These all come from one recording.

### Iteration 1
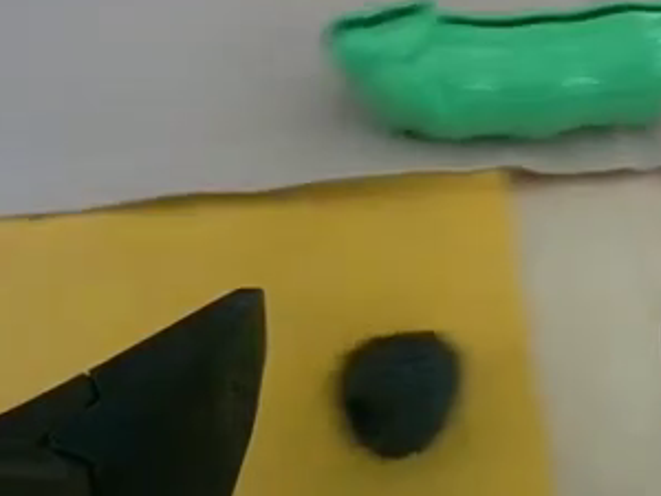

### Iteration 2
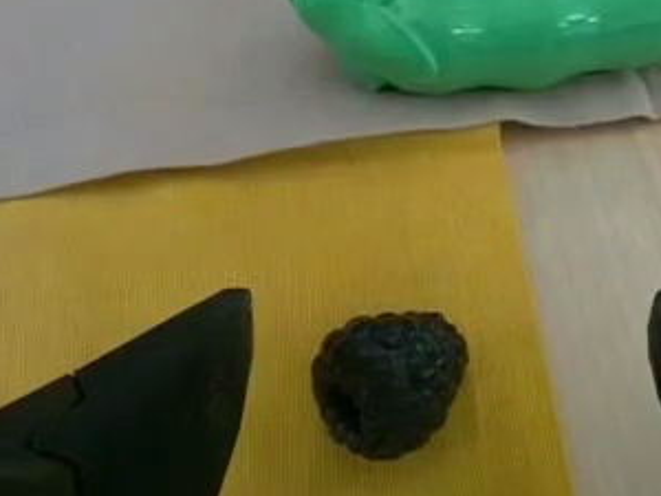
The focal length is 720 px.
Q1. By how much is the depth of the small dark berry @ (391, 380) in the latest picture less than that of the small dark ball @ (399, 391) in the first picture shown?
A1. 2.0 centimeters

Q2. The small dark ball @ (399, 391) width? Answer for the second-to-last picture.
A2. 2.4 centimeters

